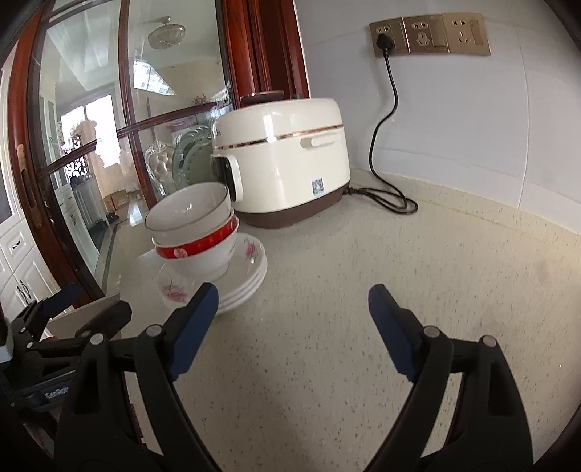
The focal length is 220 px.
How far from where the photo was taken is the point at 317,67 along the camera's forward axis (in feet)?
1.59

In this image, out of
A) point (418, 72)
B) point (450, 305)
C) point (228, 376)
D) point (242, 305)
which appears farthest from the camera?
point (418, 72)

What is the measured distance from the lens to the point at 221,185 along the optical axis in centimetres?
26.4

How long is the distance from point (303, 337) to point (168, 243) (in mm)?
169

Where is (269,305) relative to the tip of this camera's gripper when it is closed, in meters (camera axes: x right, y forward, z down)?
(-0.028, 0.113, 0.050)

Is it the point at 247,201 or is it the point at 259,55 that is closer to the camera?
the point at 247,201

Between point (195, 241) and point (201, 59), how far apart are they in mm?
605

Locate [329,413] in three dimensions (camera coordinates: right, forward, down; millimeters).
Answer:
(27, 126, 141)

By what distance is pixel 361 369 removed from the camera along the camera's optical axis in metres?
0.16

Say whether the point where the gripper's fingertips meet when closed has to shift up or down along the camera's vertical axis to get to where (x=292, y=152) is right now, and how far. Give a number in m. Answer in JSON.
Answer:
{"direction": "up", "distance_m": 0.154}

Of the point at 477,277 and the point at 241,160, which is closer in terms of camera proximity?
the point at 477,277

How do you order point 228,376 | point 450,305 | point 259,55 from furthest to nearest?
point 259,55, point 450,305, point 228,376

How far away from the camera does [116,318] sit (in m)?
0.12

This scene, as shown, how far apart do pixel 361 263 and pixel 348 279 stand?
0.116ft

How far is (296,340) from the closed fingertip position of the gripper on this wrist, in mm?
97

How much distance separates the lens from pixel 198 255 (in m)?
0.23

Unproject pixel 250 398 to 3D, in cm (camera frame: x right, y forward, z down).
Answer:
(-3.6, 14.4, 14.2)

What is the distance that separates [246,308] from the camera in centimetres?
24.3

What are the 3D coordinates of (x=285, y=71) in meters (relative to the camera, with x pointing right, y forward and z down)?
(-0.022, 0.515, -0.437)

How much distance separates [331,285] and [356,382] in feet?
0.41

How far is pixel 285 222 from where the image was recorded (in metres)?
0.39

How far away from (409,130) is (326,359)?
0.43 m

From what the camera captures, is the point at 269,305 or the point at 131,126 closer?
the point at 269,305

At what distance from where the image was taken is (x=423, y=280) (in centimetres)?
23.1

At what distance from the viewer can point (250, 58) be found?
510 millimetres

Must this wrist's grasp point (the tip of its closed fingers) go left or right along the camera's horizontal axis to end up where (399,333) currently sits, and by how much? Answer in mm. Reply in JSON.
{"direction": "right", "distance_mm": 41}

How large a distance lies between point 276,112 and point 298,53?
1.191 feet
